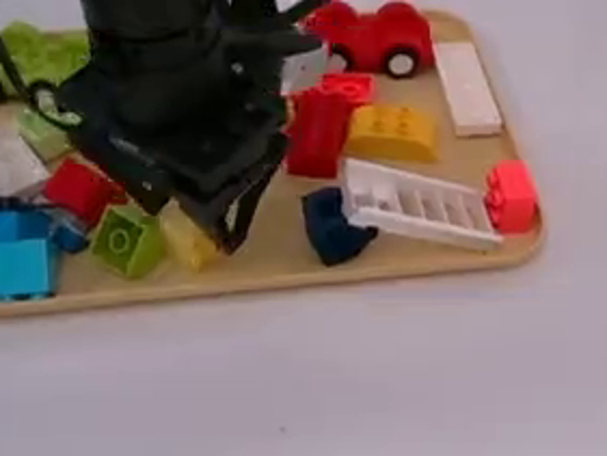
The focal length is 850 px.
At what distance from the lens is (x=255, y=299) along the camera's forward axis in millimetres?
493

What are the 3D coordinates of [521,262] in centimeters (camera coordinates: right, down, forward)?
(13.3, 2.1, 50.4)

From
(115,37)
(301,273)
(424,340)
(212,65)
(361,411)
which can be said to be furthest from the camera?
(301,273)

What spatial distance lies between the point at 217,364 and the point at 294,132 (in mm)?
173

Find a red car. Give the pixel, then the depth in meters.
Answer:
(370, 37), 0.624 meters

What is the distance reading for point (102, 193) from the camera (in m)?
0.522

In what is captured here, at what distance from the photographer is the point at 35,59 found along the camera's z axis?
61.7cm

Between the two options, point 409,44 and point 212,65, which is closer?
point 212,65

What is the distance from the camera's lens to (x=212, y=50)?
39.6 cm

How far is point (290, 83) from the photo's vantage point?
469 mm

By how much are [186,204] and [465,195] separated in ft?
0.595

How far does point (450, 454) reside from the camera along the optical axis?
0.418 m

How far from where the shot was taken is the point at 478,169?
0.558m

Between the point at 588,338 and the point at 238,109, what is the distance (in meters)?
0.230

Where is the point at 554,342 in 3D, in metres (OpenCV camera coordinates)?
(0.141, 0.064, 0.462)

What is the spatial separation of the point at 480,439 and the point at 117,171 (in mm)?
232

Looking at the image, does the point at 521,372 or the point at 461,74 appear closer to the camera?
the point at 521,372

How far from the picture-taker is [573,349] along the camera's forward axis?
0.458 m
